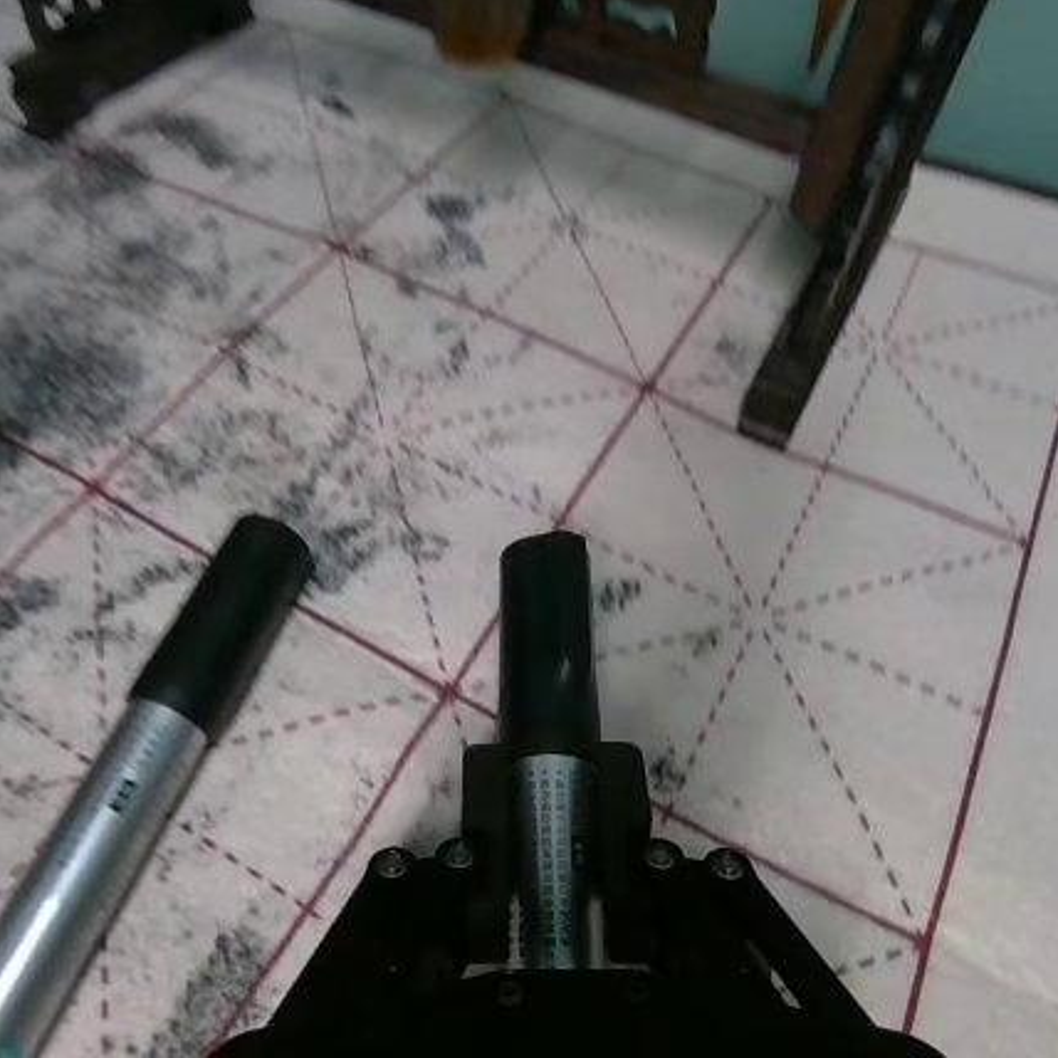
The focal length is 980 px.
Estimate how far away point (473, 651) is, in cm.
20.9
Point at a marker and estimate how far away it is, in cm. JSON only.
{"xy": [3, 1007], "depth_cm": 15.2}
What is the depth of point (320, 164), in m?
0.309
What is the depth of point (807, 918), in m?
0.176
